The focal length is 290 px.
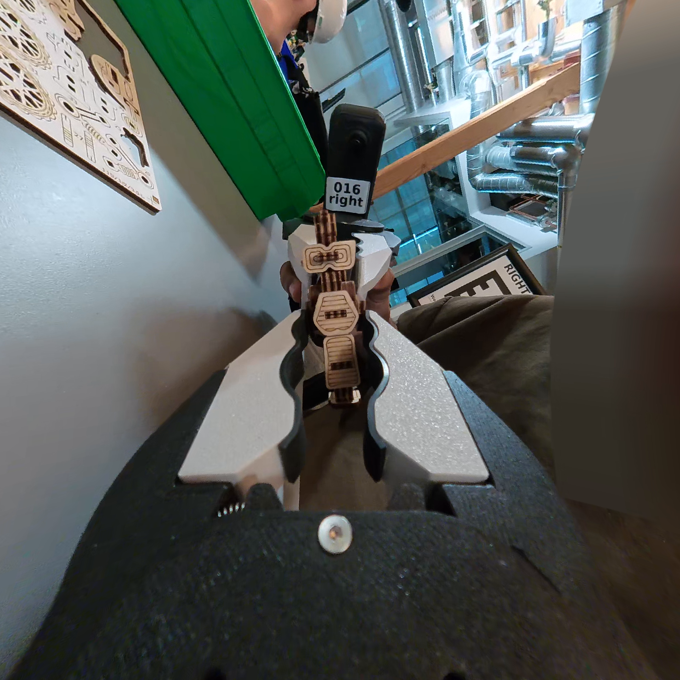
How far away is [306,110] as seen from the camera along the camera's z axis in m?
1.353

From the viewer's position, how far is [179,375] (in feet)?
0.471

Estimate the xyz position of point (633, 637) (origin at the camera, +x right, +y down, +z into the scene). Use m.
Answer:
(0.146, 0.149, 0.142)

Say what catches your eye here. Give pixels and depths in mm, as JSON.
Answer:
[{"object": "plywood part sheet", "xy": [73, 95], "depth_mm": 151}, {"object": "wooden model", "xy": [335, 312], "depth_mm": 122}, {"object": "green box", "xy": [228, 92], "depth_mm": 285}]

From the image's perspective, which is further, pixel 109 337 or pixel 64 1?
pixel 64 1

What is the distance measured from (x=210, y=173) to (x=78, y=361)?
25.8 centimetres

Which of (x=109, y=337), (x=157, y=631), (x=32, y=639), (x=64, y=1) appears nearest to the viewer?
(x=157, y=631)

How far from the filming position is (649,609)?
14.5 cm

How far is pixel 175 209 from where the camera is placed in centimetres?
20.1

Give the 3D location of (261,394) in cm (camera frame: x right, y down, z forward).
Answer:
(-2.3, 1.6, 8.4)

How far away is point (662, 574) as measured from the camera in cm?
14.9

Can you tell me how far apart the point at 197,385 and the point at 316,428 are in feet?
0.601

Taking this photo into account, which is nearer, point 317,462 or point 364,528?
point 364,528

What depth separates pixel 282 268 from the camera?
26.4cm

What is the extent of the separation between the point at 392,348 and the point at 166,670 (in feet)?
0.292

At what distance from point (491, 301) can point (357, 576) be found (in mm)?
399

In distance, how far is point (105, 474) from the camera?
3.78 inches

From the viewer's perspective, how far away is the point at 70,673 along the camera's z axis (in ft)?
0.121
